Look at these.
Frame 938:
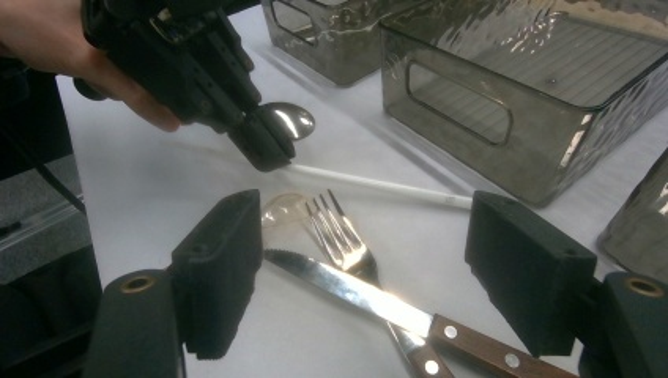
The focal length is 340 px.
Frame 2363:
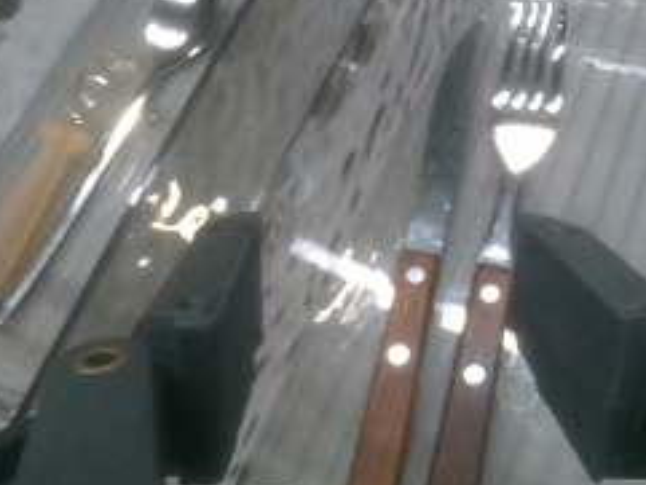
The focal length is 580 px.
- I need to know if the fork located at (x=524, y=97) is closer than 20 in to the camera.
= yep
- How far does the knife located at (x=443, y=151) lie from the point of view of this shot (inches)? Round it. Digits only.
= 9
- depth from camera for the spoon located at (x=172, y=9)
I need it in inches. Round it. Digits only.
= 10
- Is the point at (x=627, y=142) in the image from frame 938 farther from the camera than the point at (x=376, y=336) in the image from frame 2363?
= yep
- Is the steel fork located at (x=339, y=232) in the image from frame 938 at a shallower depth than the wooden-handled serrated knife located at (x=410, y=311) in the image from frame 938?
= nope
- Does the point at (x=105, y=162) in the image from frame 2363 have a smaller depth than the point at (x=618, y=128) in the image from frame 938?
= nope
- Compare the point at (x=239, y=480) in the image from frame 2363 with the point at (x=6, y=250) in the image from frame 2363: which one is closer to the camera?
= point at (x=239, y=480) in the image from frame 2363
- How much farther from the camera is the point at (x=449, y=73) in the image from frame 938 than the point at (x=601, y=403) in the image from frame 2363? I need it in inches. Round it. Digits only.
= 5
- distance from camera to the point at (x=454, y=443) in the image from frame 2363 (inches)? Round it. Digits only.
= 7
